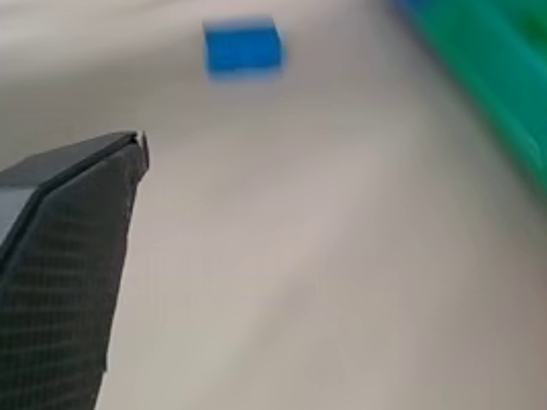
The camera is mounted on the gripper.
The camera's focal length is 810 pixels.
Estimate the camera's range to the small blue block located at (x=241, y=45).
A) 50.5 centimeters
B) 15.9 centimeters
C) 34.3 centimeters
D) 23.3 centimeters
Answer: C) 34.3 centimeters
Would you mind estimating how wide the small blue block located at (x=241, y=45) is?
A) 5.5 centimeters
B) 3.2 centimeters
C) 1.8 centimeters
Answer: B) 3.2 centimeters
